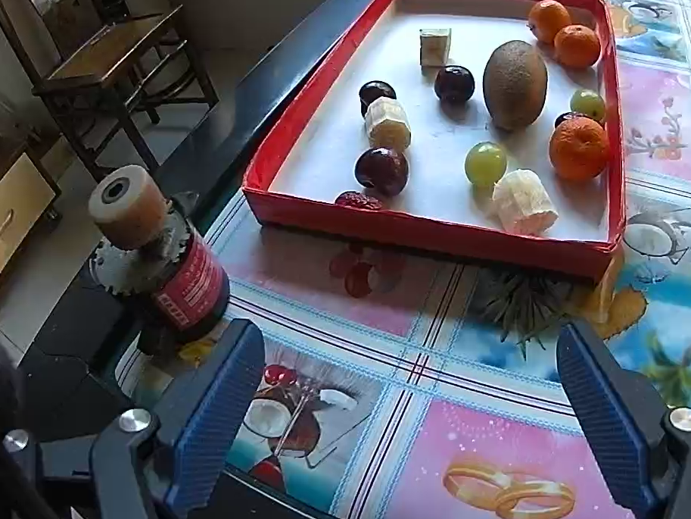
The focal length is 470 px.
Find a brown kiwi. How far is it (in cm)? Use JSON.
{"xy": [515, 84], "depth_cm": 26.2}
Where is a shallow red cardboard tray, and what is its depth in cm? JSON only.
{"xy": [613, 113], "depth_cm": 26.3}
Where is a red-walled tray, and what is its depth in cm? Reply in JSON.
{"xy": [295, 136], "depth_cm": 29.0}
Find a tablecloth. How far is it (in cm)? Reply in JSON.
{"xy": [492, 484], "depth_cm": 15.6}
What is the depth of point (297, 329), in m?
0.214
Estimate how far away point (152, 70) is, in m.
1.176
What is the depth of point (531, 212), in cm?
21.3
